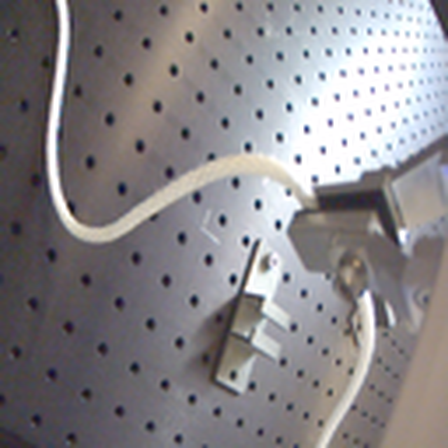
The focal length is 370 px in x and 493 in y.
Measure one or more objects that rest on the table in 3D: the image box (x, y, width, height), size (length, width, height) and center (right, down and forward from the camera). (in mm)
silver metal bracket: [214, 242, 76, 150]; [88, 34, 29]; [27, 56, 272] mm

